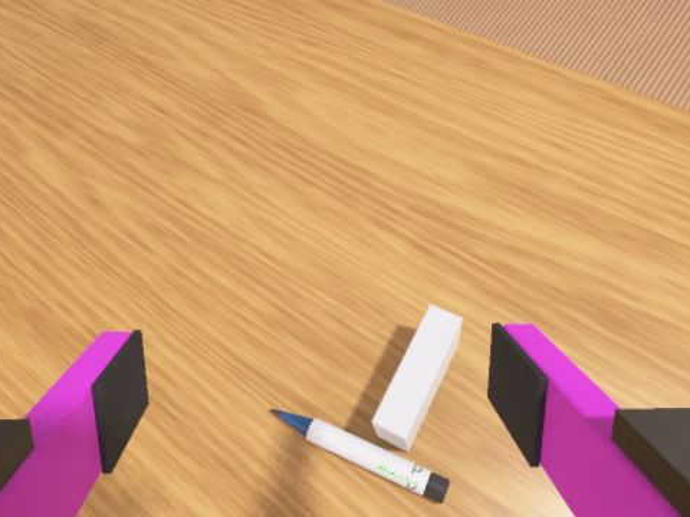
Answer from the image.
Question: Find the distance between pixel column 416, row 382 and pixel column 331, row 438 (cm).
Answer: 6.5 cm

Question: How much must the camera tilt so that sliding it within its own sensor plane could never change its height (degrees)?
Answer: 27°

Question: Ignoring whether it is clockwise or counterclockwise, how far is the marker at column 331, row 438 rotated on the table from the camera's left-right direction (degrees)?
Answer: 24°

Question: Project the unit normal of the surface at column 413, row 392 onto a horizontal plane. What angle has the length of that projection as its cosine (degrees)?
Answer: 90°

